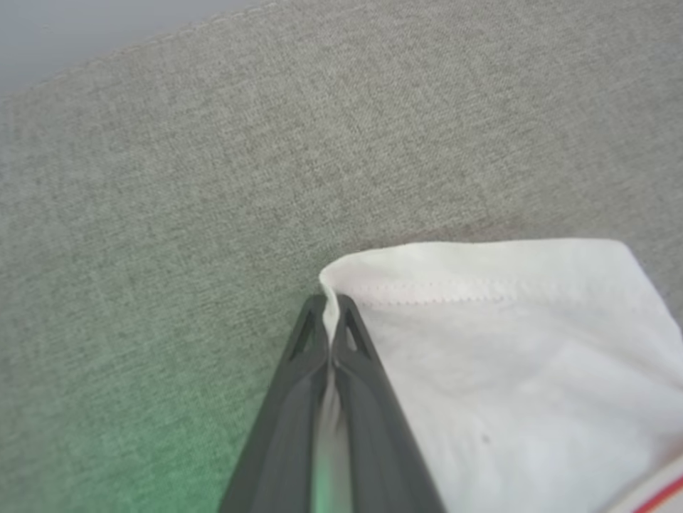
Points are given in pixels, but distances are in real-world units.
> How far is it from point (558,287) over to point (0,346)?
6.3 in
> How far is it from point (29,323) over to point (645,138)?
7.8 in
> How far is it from point (229,290) over to point (351,203)?
1.7 in
> Give me the depth of point (558,287).
4.0 in
> How much distance separates the camera from point (623,347)?
3.9 in
